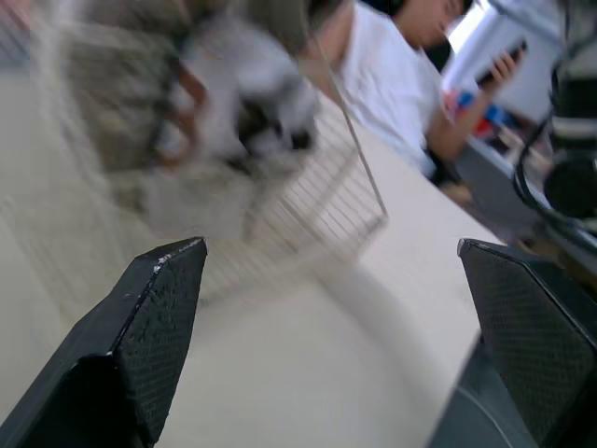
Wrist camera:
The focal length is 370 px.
Looking through the camera, the white shirt at pixel (392, 75) is about 110.2 centimetres away.
The distance of the spot at (166, 157) from the white shirt at pixel (392, 75) is about 100.9 centimetres.
The distance from the camera to the spot at (376, 126) exceeds that to the spot at (166, 157) by 81.4 centimetres.
